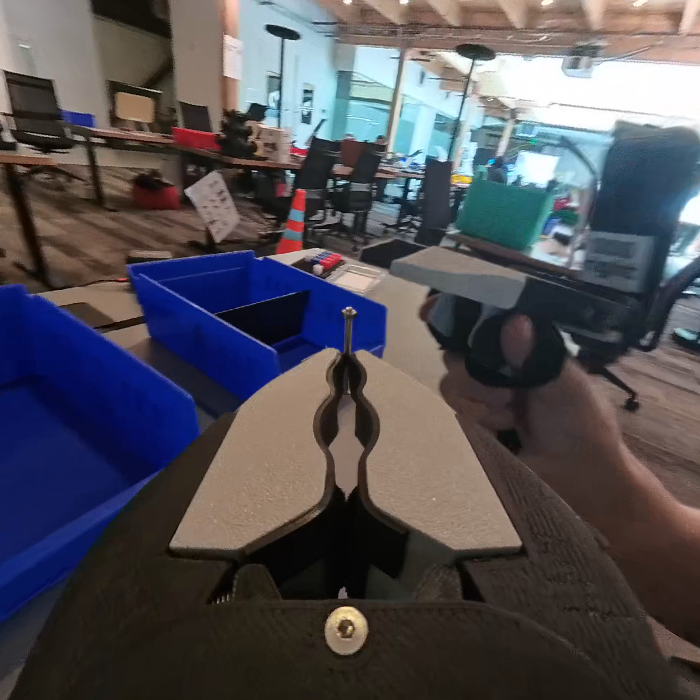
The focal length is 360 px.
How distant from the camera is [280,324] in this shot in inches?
22.02

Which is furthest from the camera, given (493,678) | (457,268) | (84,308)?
(84,308)

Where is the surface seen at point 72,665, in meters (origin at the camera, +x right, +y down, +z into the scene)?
(-0.038, 0.043, 0.046)

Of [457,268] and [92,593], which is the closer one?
[92,593]

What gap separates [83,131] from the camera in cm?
359.2

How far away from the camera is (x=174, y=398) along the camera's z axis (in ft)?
0.924

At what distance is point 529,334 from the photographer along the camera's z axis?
16.6 cm

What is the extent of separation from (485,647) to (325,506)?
0.034 metres

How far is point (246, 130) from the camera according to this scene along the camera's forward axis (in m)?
2.817

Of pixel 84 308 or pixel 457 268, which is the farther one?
pixel 84 308

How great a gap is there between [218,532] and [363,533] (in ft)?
0.093

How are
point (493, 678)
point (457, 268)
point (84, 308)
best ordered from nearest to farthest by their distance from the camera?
point (493, 678)
point (457, 268)
point (84, 308)

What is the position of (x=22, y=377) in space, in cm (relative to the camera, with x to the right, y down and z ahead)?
(-36.8, 3.4, 40.5)

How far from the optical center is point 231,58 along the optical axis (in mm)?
5362

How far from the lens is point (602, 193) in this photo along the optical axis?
0.711ft

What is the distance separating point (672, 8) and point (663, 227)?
7.665 m

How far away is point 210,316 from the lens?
15.88 inches

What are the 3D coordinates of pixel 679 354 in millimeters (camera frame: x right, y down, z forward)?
(2672, 54, 2970)

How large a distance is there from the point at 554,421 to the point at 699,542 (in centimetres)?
11.7

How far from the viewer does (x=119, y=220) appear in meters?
3.677

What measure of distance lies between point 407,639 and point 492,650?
11 mm

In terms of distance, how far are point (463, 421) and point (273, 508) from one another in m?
0.051
